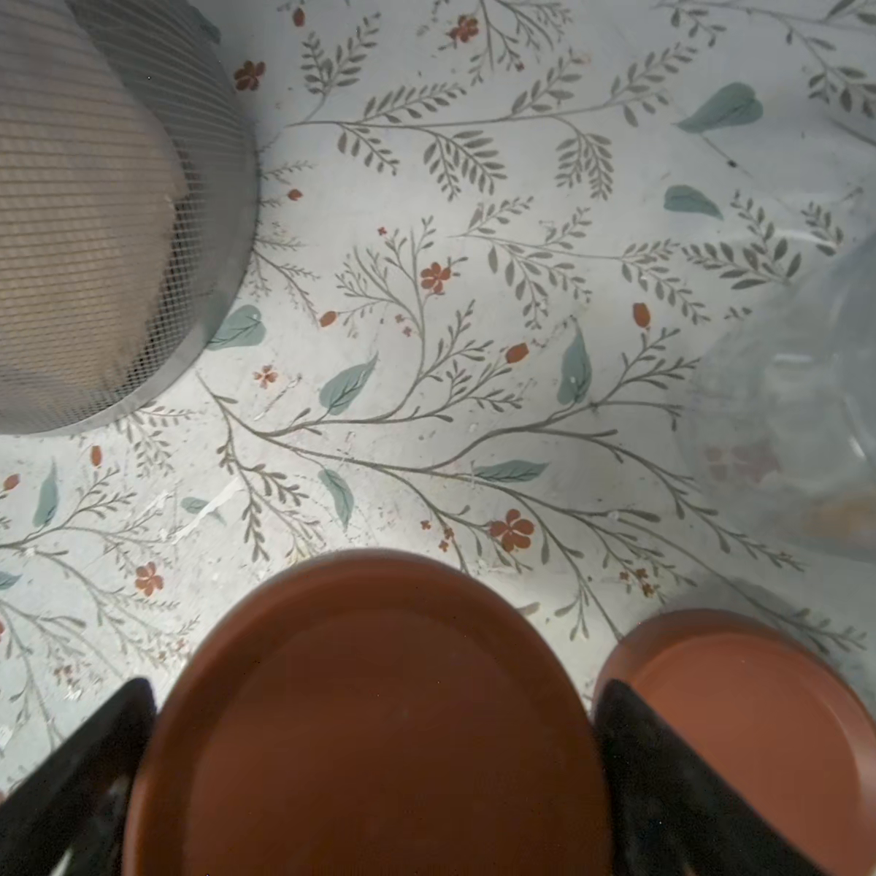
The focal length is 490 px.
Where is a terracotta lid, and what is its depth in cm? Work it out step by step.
Pixel: (376, 734)
Endpoints: (161, 713), (583, 713)
Size in pixels = 583 - 161 = 422 px
Physical size: about 6.3 cm
Distance = focal length * physical size / size in pixels = 490 * 6.3 / 422 = 7.3 cm
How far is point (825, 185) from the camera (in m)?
0.19
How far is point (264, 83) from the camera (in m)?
0.25
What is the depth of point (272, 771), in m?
0.07
